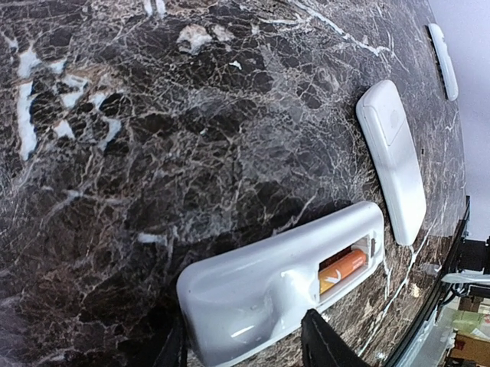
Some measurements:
Q1. Suppose a robot drags the orange battery near (344, 267) a little to the right. Relative to the image, is that toward the centre or away from the centre?
A1. Away from the centre

Q2. If the white remote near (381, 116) were pushed to the left in the image, would it end up nearer the photo's centre?
A2. Yes

Q3. If the picture were flipped upside down, would the orange battery near (344, 267) be below the white remote?
A3. No

